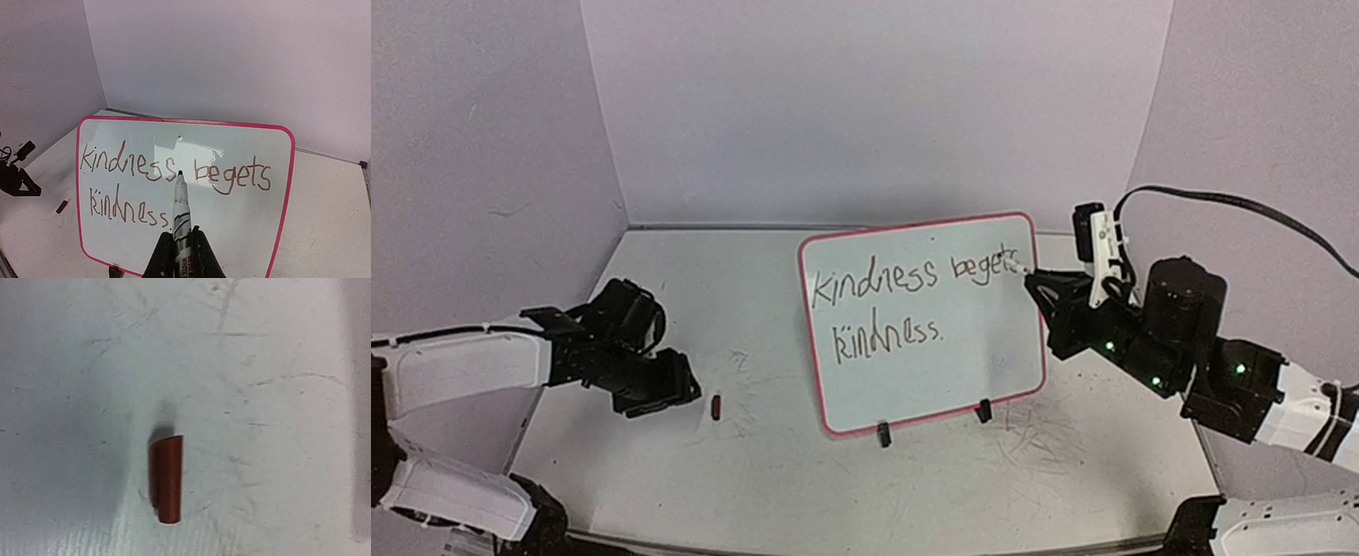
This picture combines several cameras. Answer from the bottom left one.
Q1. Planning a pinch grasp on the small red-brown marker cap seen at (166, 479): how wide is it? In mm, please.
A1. 16 millimeters

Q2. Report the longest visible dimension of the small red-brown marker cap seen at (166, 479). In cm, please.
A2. 4.7 centimeters

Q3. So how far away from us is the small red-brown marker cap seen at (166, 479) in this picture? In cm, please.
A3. 15.8 centimeters

